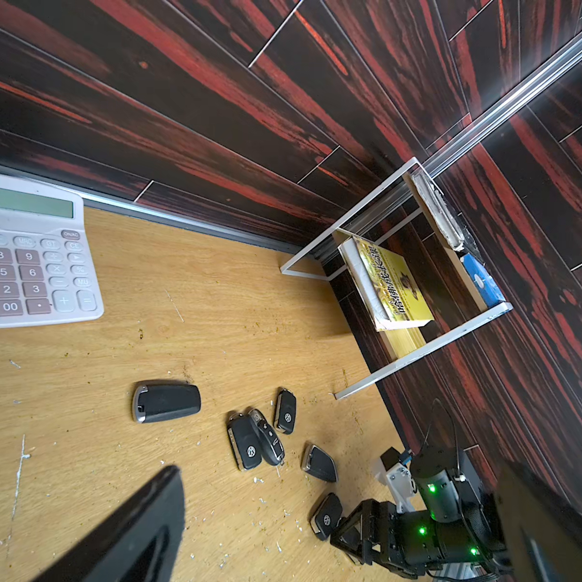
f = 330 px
1. Starting from the middle of the photo, should the arm slide left or right to touch the long slim black key fob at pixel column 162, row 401?
A) right
B) left
B) left
2. Which direction, as seen by the camera, would carry the long slim black key fob away from the black car key at pixel column 284, row 415 rather than toward it: right or left?
A) left
B) right
A) left
